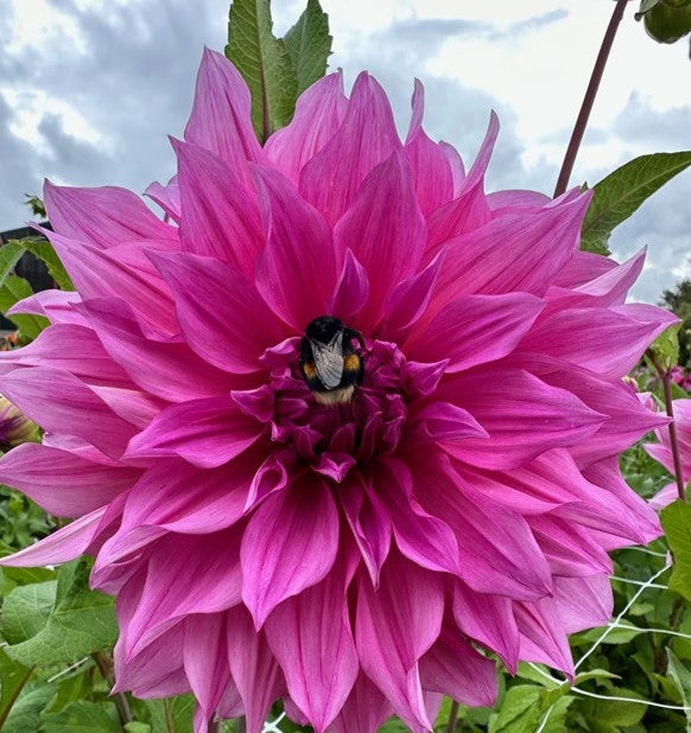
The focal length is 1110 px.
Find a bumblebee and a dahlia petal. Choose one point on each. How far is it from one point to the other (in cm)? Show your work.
Bumblebee: at (331, 359), depth: about 24.9 cm
Dahlia petal: at (384, 233), depth: about 26.0 cm
Gap in the image plane: about 3.2 cm
Depth gap = 26.0 - 24.9 = 1.1 cm
Total distance = sqrt(gap in the image plane^2 + depth gap^2) = sqrt(3.2^2 + 1.1^2) = 3.4 cm
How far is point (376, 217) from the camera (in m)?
0.26
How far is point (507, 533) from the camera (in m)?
0.25
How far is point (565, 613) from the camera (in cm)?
28.1
